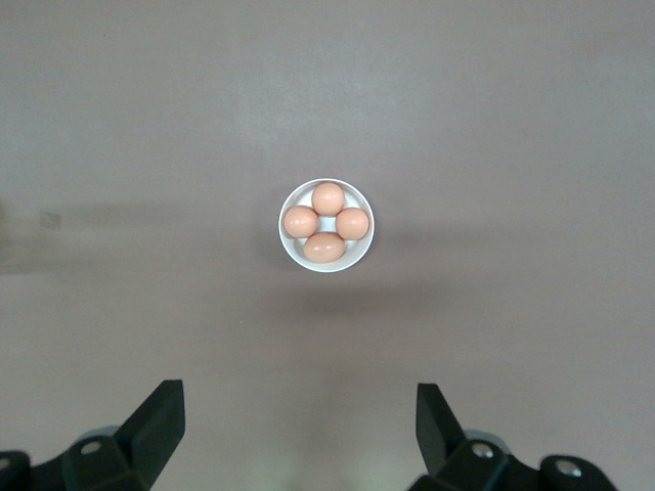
How far does the spot at pixel (437, 206) lie from the point of view of this shot? Use inches. Just the number.
Answer:
21.0
Find the distance between the spot at pixel (531, 390) and the camera. Use inches. Just the number.
Answer:
23.0
i need the depth for the spot at pixel (44, 162)
Use inches. Just the number.
Answer:
21.2
Could you estimate how far the spot at pixel (292, 108) is from the camera? Use inches. Just the number.
Answer:
20.2
Using depth, how far is the spot at pixel (437, 206) from the spot at pixel (436, 311)? Use inches. Just the number.
Answer:
5.9
Is the spot at pixel (444, 108) less than 50 in away from where the picture was taken?
Answer:
yes
The spot at pixel (582, 324) — depth? Use inches. Just the number.
Answer:
22.1
